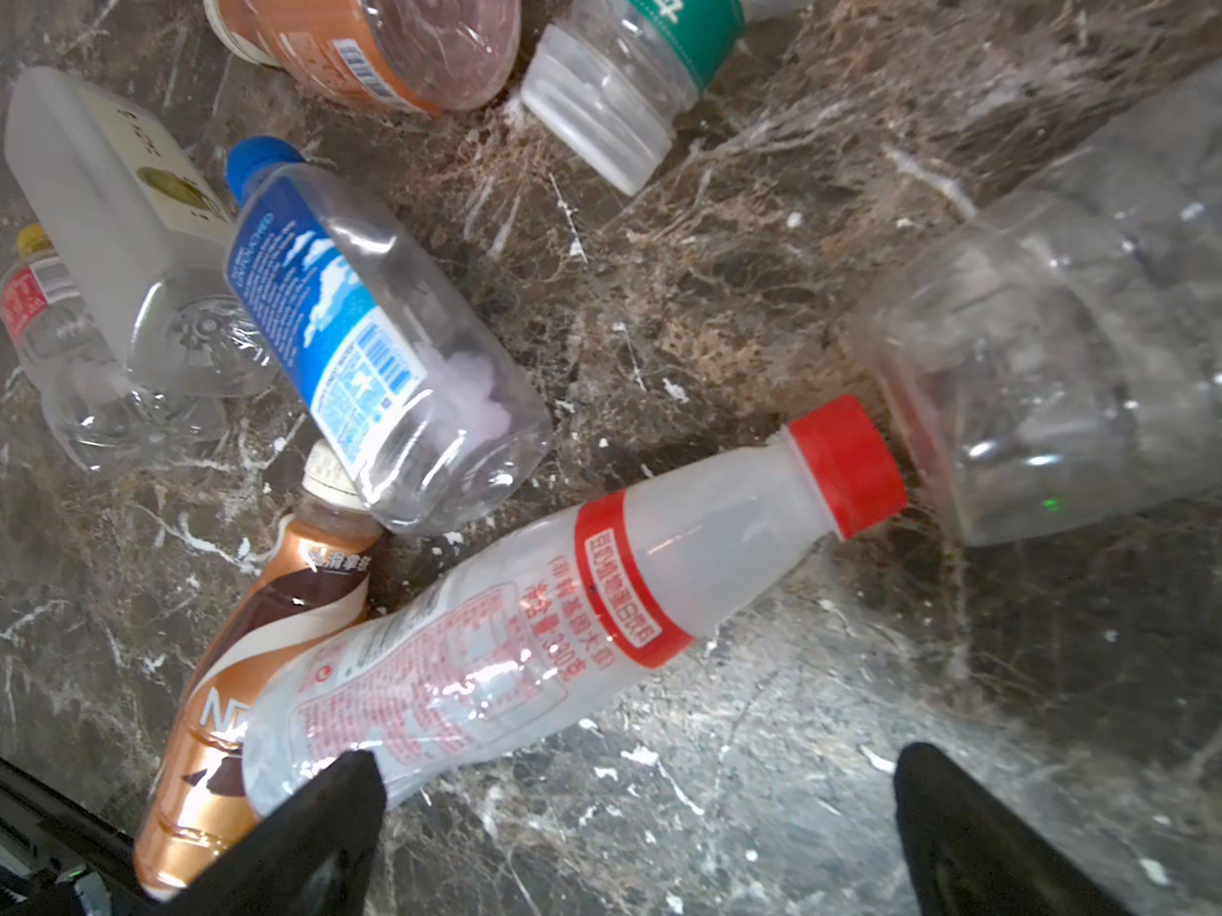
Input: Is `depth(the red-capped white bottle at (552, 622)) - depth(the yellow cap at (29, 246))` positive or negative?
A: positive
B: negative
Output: B
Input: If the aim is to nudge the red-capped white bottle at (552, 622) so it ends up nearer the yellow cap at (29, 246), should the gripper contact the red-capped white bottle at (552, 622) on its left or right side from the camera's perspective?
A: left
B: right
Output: B
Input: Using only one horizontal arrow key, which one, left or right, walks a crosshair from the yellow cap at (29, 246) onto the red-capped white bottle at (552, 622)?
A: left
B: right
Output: B
